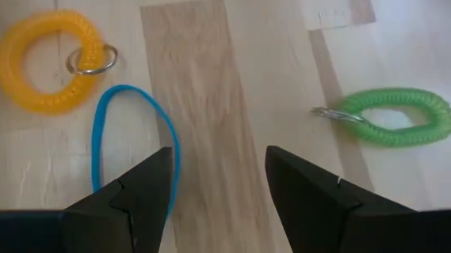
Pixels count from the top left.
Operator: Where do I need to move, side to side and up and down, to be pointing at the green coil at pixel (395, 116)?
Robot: 95 millimetres right and 7 millimetres up in the gripper's own frame.
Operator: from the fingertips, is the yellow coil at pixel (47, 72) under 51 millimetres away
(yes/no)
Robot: no
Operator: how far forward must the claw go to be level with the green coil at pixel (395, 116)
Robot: 31 millimetres more.
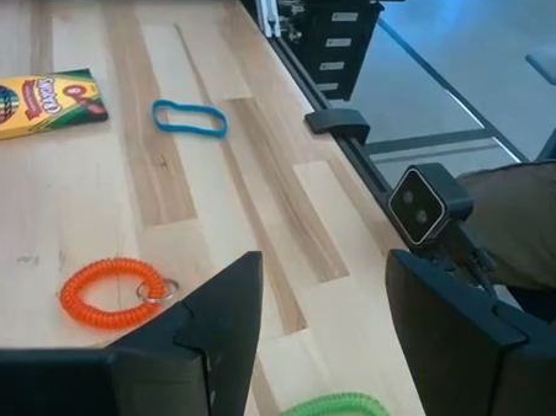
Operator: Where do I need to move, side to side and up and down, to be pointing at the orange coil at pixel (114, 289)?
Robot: 118 millimetres left and 77 millimetres down in the gripper's own frame.
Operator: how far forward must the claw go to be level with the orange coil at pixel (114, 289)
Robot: 108 millimetres more.
